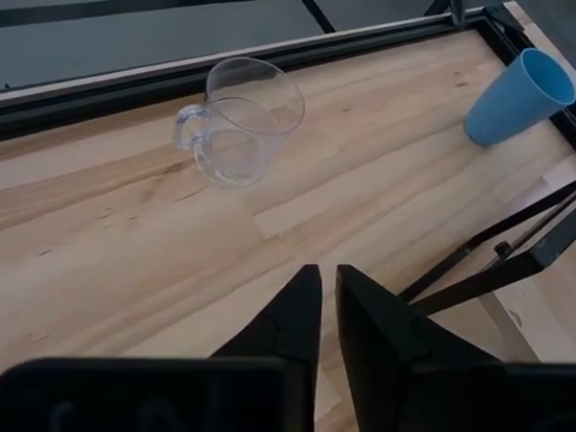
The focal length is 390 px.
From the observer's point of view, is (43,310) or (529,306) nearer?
(529,306)

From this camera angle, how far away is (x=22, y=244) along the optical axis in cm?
26.1

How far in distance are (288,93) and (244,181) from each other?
8.5 centimetres

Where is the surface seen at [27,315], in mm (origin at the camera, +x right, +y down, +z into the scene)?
(-165, 63, 245)

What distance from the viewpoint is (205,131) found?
0.30 meters

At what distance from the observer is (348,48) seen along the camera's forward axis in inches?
18.15

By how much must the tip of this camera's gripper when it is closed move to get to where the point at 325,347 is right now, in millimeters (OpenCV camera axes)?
(18, 83, 195)

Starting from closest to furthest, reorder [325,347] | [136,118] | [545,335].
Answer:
[545,335], [325,347], [136,118]

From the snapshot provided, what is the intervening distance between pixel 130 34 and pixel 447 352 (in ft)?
5.42

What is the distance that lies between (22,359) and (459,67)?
0.59 meters

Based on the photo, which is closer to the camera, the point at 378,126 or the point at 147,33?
the point at 378,126

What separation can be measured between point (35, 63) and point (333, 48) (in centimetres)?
120.8

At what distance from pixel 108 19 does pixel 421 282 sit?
5.032 ft

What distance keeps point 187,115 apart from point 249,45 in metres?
1.52

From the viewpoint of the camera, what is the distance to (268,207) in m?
0.34

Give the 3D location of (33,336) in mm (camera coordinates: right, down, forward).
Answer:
(-159, 75, 242)

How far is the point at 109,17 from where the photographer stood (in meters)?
1.43

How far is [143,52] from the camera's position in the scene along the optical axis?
55.99 inches

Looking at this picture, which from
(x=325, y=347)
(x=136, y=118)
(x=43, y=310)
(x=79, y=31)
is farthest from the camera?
(x=79, y=31)

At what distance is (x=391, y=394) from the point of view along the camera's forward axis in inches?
2.52

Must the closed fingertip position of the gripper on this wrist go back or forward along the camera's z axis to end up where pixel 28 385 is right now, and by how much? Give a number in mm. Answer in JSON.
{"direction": "back", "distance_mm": 74}

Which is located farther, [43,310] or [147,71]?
[147,71]

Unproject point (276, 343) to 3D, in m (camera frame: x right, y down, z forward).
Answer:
(-0.002, 0.021, 0.063)

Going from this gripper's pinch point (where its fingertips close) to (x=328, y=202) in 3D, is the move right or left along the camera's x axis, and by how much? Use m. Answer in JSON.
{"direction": "right", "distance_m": 0.026}

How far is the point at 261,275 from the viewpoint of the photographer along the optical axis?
311 millimetres

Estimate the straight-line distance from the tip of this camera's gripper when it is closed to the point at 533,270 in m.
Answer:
0.12

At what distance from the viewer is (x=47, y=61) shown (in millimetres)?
1262
